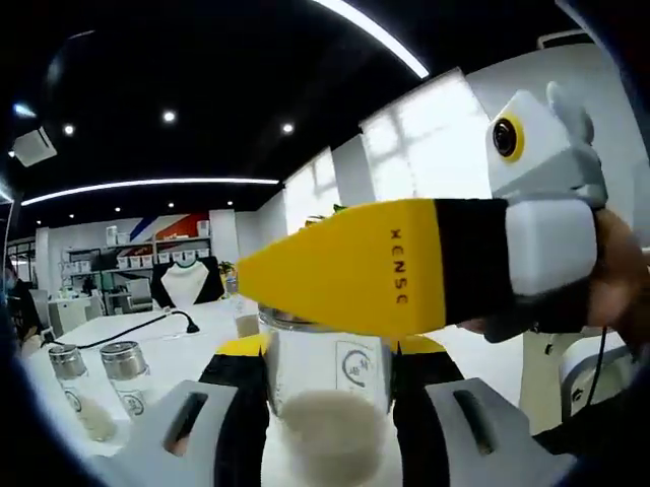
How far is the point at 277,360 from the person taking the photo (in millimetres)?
76

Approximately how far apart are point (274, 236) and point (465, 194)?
4.253m

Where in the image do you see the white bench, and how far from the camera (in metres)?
[173,350], 0.298 metres

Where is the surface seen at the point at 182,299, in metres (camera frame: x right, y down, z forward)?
(-0.832, 0.322, 0.946)

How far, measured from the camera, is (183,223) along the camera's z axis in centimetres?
435.6

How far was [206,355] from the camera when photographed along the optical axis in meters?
0.291

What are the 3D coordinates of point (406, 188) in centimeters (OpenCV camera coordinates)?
(91.5, -65.7, 243.2)

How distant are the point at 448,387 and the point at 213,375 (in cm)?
8.9

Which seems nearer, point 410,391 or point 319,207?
point 410,391

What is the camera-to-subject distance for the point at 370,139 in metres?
2.746

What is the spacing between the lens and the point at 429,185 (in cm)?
221.0

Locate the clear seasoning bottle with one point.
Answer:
(327, 391)

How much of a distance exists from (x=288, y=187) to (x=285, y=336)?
464.2cm

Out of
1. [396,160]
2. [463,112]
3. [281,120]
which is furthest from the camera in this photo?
[281,120]

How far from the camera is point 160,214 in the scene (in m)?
4.016

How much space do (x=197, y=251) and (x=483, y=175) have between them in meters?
5.520

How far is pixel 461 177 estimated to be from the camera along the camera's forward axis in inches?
74.71

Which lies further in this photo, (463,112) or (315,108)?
(315,108)

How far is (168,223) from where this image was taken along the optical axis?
4121 millimetres
